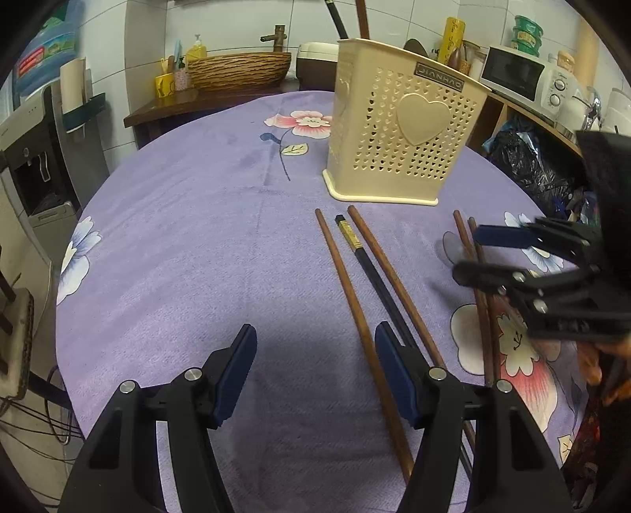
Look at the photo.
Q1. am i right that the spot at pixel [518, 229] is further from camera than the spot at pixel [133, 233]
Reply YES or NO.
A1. NO

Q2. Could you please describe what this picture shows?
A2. Black gripper jaws with blue pads reach over a round table covered with a purple floral cloth, where several chopsticks lie near a cream perforated basket, with kitchen items in the background.

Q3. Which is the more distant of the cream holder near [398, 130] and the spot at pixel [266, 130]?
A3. the spot at pixel [266, 130]

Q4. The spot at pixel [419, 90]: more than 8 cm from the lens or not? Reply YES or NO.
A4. YES

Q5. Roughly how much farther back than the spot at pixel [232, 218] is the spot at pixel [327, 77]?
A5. ~37.4 cm

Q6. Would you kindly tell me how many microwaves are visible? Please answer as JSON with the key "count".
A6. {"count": 1}

